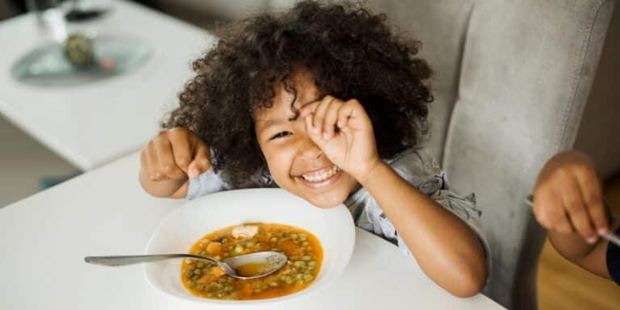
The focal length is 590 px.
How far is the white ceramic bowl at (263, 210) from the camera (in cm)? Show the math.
Opposite edges: (145, 247), (354, 245)
True size ≈ 32.3 cm
Apparent size = sqrt((354 - 145)^2 + (247 - 245)^2) = 209 px
Distance from the camera = focal length * true size / apparent size = 590 * 32.3 / 209 = 91.2 cm
